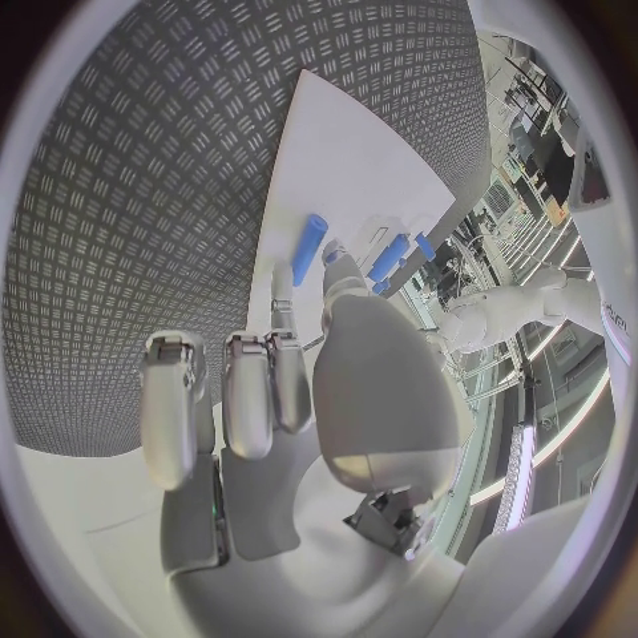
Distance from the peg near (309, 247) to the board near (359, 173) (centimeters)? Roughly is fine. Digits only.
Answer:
6
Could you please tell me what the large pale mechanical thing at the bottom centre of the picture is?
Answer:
A robotic hand with jointed fingers.
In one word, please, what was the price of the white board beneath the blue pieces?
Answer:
Unknown
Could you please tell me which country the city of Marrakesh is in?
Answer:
Morocco.
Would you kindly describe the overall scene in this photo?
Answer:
A wide fisheye view shows a pale robotic hand reaching over a white board with several blue pieces near its fingertips. The board rests on a dark surface patterned with short, light dashes. On the right, the background looks like a busy indoor workspace with equipment and bright strips of light.
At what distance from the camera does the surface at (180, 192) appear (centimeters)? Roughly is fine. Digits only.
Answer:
6
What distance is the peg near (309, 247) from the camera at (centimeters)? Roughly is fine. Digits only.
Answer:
12
